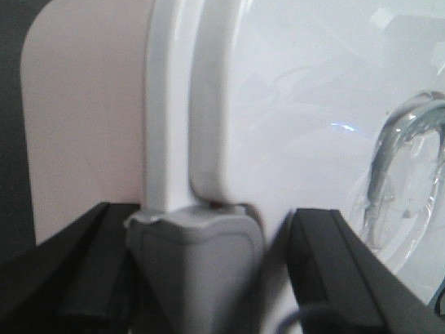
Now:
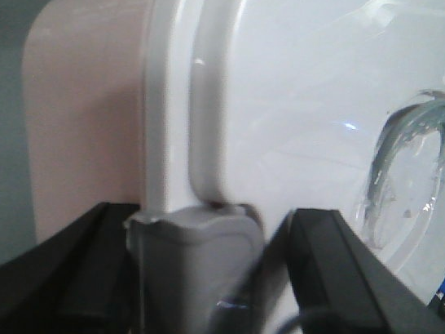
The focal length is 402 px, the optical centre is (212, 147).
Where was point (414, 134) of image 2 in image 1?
[413, 134]
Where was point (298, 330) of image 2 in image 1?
[298, 325]
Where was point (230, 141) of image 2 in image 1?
[232, 138]
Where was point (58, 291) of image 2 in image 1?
on the gripper
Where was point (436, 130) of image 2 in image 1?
[435, 130]
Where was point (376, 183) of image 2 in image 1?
[375, 183]
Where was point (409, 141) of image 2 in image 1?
[408, 142]
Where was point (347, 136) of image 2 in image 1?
[348, 135]
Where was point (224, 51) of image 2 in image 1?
[226, 48]
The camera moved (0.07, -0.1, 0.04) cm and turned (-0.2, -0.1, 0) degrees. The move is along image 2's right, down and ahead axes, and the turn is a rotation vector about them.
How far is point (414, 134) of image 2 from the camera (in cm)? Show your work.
Same point in image 1: (413, 134)
Lens distortion: small
With the camera's turn undone = (413, 134) rotated by (0.2, 0.1, 0) degrees = (414, 133)
Disparity in y = 133 - 134 = -1 px, too small to triangulate
Depth ≈ 17.5 cm
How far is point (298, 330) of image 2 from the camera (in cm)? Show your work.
Same point in image 1: (298, 325)
Lens distortion: small
With the camera's turn undone = (298, 325) rotated by (0.2, 0.1, 0) degrees = (299, 323)
Disparity in y = 323 - 330 = -7 px, too small to triangulate
Depth ≈ 14.1 cm
